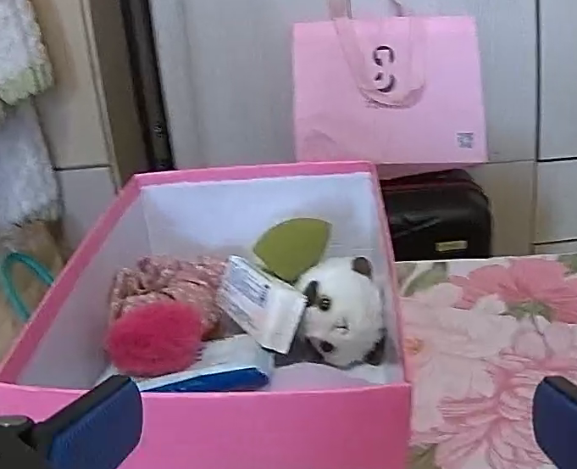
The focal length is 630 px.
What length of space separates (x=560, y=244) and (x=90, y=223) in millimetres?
1035

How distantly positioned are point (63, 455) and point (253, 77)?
1.070 metres

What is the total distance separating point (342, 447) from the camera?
0.275m

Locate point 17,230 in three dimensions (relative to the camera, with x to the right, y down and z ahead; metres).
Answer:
(-0.562, -0.009, 1.225)

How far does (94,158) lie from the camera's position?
4.313 ft

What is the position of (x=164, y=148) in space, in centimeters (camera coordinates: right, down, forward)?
(-25.2, -17.3, 125.9)

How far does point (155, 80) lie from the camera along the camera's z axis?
1226mm

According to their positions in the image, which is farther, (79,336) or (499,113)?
(499,113)

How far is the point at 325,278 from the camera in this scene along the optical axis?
0.422 metres

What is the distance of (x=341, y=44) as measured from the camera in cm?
102.1

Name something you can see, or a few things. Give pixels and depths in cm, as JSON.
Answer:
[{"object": "pink box", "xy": [257, 459], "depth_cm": 28.1}, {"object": "red pompom", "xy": [153, 337], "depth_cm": 39.1}, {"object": "black suitcase", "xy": [438, 213], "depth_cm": 99.2}, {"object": "pink bag", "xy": [390, 89], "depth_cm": 100.9}, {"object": "pink patterned cloth", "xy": [163, 275], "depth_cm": 47.2}, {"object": "panda plush", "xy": [344, 309], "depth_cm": 41.4}]

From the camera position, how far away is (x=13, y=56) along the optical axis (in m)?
1.061

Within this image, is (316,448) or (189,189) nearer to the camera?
(316,448)

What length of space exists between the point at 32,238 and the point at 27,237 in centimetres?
1.1

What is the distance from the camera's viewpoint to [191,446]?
28.0 centimetres

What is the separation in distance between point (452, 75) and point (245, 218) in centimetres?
60.1

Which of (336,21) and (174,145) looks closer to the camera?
(336,21)

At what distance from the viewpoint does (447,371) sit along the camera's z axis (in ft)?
1.414
